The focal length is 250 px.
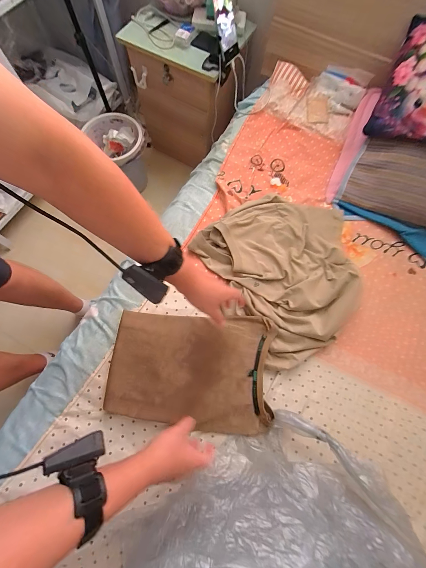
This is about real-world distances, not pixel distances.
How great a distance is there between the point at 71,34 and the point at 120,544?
1.922 metres

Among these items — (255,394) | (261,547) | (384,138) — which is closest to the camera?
(261,547)

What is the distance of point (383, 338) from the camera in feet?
2.078

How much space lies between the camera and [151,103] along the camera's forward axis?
1.171m

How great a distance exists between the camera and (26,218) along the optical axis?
1.109 meters

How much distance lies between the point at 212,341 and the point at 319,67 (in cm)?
111.7

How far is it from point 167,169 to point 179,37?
55.8cm

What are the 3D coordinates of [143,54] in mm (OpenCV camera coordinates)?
(-257, -850, 917)

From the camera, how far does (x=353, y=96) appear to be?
824mm

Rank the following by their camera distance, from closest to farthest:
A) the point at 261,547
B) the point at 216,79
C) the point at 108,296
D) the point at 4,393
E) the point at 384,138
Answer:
the point at 261,547, the point at 108,296, the point at 384,138, the point at 216,79, the point at 4,393

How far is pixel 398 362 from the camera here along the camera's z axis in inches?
24.15

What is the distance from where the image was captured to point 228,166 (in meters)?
0.783

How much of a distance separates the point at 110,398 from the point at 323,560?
0.460 metres

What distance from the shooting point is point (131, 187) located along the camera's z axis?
30.9 centimetres

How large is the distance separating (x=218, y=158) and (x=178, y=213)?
239mm

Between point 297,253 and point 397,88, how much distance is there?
52.1 centimetres

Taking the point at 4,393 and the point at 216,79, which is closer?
the point at 216,79

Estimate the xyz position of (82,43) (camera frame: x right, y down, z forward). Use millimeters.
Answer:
(-488, -898, 923)

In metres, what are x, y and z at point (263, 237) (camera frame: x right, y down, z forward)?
(0.142, -0.129, 0.689)

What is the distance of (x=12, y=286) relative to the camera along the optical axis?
64.9 centimetres

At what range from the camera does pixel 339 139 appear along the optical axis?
81.5 centimetres

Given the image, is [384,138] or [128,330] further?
[384,138]
